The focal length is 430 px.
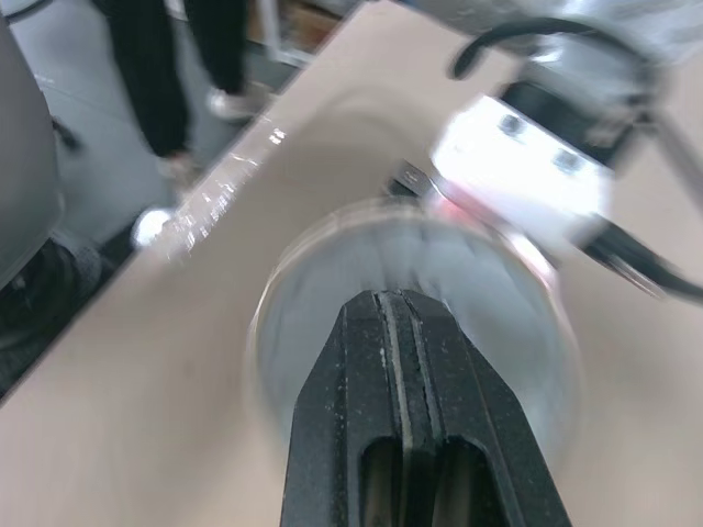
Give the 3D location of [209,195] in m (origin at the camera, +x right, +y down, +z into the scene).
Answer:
(-0.091, -0.044, 0.271)

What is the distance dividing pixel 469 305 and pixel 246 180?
0.208m

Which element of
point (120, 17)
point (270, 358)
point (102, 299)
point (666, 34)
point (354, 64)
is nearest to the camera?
point (270, 358)

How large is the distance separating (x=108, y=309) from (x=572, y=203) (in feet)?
0.747

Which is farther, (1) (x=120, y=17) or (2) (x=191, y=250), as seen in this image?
(1) (x=120, y=17)

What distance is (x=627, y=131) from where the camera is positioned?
0.498ft

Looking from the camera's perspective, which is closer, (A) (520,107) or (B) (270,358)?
(B) (270,358)

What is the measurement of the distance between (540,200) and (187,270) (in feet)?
0.638

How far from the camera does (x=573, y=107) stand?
0.471ft

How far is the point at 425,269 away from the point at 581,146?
77 millimetres

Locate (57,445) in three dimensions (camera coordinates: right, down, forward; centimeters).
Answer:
(-13.6, 8.3, 19.6)

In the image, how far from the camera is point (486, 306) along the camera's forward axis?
108 millimetres

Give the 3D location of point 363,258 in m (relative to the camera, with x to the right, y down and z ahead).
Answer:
(0.002, -0.002, 0.107)

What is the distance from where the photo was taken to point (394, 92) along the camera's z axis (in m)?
0.328

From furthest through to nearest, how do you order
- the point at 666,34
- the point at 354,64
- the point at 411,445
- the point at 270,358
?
the point at 354,64, the point at 666,34, the point at 270,358, the point at 411,445

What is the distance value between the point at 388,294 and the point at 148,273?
0.659ft

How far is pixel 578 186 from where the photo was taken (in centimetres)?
12.0

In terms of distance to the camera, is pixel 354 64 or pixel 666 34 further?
pixel 354 64

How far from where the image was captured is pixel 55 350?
0.715ft

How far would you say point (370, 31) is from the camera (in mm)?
368

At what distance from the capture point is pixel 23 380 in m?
0.210

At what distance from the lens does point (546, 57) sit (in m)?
0.145

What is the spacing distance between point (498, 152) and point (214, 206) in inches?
7.61
